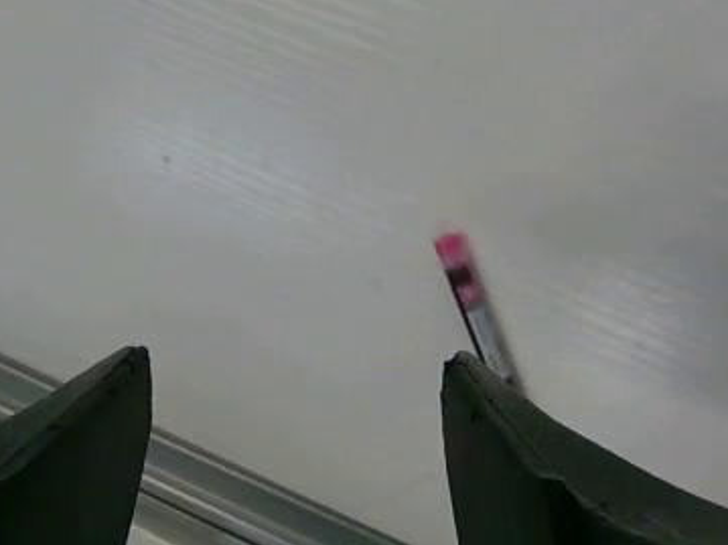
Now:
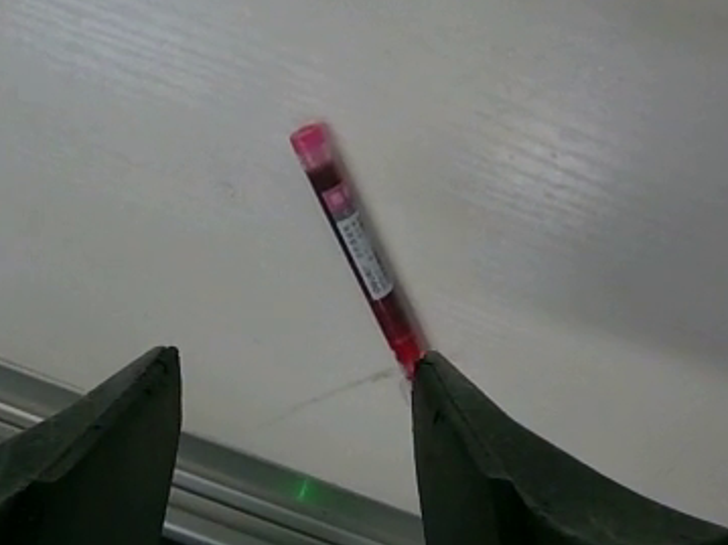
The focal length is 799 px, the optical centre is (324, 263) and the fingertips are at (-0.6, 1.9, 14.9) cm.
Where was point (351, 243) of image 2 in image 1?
[477, 331]
